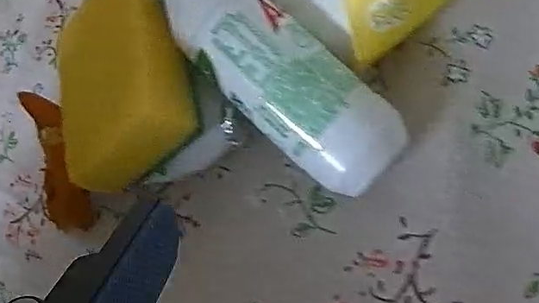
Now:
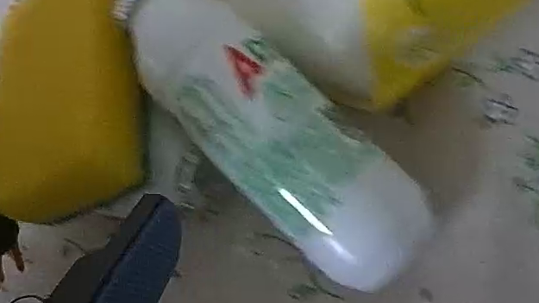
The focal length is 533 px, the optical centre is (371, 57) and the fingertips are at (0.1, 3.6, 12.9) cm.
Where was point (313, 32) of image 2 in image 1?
[307, 10]
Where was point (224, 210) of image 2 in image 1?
[236, 168]
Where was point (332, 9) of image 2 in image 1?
out of view
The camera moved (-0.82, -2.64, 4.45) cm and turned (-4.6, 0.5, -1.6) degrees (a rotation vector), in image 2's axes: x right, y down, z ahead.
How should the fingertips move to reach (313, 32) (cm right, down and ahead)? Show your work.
Match in image 1: (307, 10)
Lens distortion: small
With the camera's turn undone = (307, 10) rotated by (4.6, -0.5, 1.6) degrees = (304, -35)
Parallax in y = -35 - 32 = -67 px
Pixels from centre = -35 - 57 = -92 px
Depth = (focal length · move down - pixels from centre · move ahead) / parallax = (533 · (-2.64) - (-92) · 4.45) / (-67) = (-1407.12 - (-409.4)) / (-67) = -997.72 / (-67) = 14.9 cm
Right of the camera = (x - centre x) · depth / focal length = (313 - 371) · 14.9 / 533 = -1.6 cm
Down from the camera = (y - centre y) · depth / focal length = (32 - 57) · 14.9 / 533 = -0.7 cm
Offset = (right, down, depth) - fingertips = (-1.6, -0.7, 14.9) - (0.1, 3.6, 12.9) = (-1.7, -4.3, 2.0) cm
Between the fingers? no
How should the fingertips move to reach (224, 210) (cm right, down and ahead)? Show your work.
Match in image 1: (236, 168)
Lens distortion: large, but it mostly cancels out here
With the camera's turn undone = (236, 168) rotated by (4.6, -0.5, 1.6) degrees = (230, 120)
Parallax in y = 120 - 210 = -90 px
Pixels from centre = 120 - 57 = 63 px
Depth = (focal length · move down - pixels from centre · move ahead) / parallax = (533 · (-2.64) - 63 · 4.45) / (-90) = (-1407.12 - 280.35) / (-90) = -1687.47 / (-90) = 18.7 cm
Right of the camera ≈ -5.5 cm
Down from the camera ≈ 5.7 cm
Offset = (right, down, depth) - fingertips = (-5.5, 5.7, 18.7) - (0.1, 3.6, 12.9) = (-5.6, 2.1, 5.8) cm
Between the fingers? no
